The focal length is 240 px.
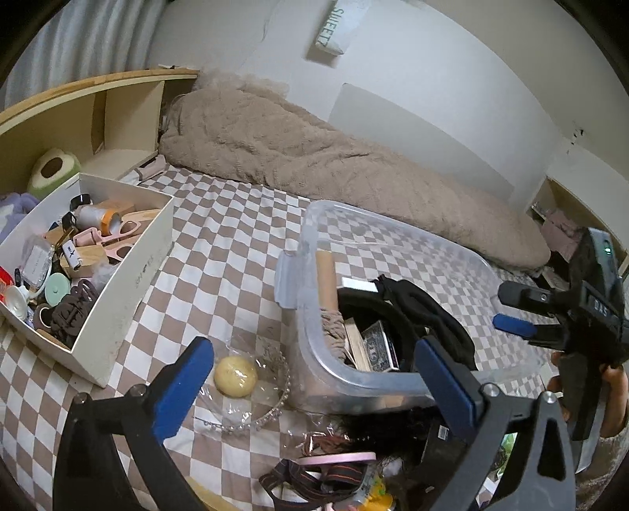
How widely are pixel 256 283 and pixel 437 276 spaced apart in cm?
54.9

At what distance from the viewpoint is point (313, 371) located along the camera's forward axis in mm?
163

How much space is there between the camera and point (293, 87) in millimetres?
771

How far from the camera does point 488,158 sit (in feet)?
3.093

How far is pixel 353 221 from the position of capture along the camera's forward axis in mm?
356

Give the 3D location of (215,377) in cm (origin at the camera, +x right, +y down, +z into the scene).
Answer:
(-13.3, 14.8, 28.9)

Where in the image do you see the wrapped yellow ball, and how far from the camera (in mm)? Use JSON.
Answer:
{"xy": [235, 376], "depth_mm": 289}

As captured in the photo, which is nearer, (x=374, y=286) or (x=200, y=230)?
(x=374, y=286)

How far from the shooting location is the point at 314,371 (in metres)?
0.163

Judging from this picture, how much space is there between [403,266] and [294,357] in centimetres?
46.0

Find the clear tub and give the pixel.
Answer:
(350,377)

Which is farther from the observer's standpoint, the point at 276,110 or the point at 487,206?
the point at 487,206

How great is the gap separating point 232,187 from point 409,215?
599mm

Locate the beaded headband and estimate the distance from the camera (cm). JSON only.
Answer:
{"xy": [264, 418], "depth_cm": 27.5}

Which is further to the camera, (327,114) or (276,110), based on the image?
(327,114)

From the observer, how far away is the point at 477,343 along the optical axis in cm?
52.2

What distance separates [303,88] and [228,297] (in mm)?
873

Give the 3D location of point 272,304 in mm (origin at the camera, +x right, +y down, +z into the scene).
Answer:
(-72, 62, 431)

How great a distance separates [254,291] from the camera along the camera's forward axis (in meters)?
0.434

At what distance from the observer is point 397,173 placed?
2.693 feet
